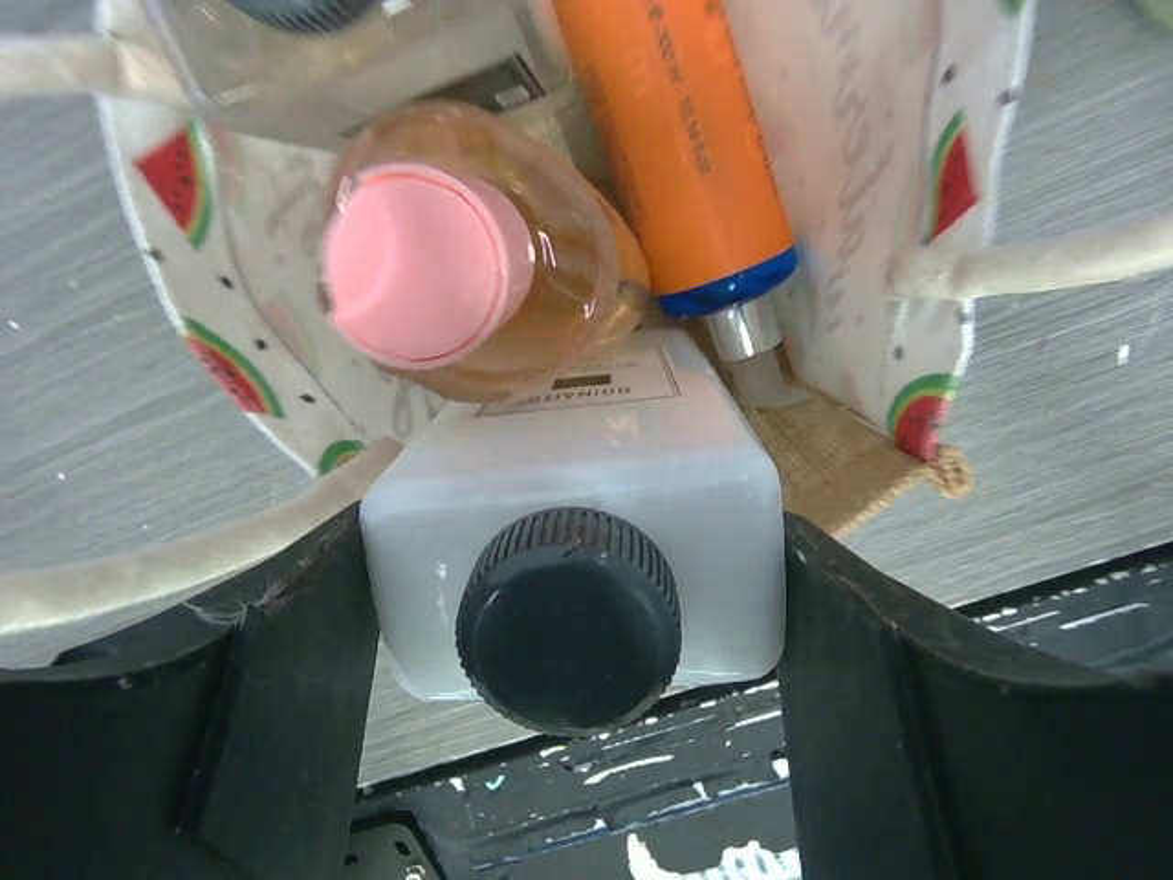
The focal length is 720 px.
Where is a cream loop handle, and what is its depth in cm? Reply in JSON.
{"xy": [1133, 248], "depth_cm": 12.4}
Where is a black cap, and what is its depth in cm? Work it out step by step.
Position in the image: (569, 622)
Edges: (569, 508), (569, 734)
Apparent size = 734 - 508 = 226 px
Actual size ≈ 3.5 cm
Depth = focal length · actual size / apparent size = 720 · 3.5 / 226 = 11.2 cm
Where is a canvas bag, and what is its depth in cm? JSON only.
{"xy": [233, 275], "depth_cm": 19.1}
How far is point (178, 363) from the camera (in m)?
0.32
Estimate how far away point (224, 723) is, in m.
0.08
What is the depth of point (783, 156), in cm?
25.6
